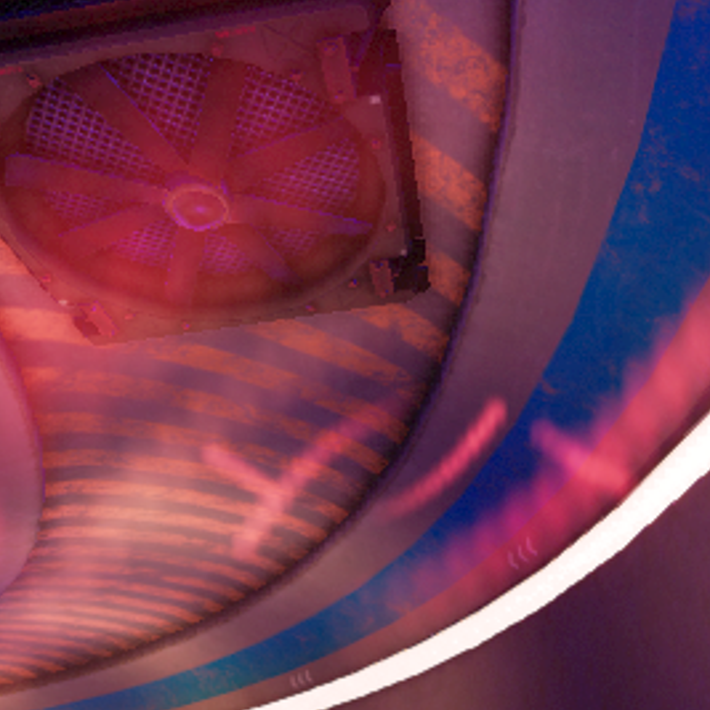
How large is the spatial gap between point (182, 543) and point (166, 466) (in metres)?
5.80

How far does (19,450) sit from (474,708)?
13.1m

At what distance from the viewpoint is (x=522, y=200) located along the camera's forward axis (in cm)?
1205

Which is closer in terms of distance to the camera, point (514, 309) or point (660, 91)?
point (660, 91)

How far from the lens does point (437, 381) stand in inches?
675

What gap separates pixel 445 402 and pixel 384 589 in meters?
9.99

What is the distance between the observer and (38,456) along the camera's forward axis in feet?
59.2

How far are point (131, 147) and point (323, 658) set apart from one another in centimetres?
2189

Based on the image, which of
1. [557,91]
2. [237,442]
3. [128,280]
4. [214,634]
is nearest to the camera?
[557,91]

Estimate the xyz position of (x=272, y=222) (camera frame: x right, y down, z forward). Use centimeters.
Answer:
(-114, -179, 1243)

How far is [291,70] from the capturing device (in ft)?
32.8

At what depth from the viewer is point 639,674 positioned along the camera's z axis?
14.6 m

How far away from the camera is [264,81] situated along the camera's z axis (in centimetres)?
1099

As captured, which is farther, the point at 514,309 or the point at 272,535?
the point at 272,535

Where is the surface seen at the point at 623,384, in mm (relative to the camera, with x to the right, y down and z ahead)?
(4420, 536, 13852)

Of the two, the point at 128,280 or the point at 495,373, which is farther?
the point at 495,373

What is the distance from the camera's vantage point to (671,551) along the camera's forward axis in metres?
13.6

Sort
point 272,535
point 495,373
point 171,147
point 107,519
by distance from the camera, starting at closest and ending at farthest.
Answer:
1. point 171,147
2. point 495,373
3. point 107,519
4. point 272,535

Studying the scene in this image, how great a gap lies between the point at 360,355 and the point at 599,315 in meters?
5.38

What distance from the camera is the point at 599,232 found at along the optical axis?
39.3ft

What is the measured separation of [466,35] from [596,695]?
12317mm

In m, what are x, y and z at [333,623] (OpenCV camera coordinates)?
(-0.70, 9.13, 27.78)

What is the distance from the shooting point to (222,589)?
2947 centimetres
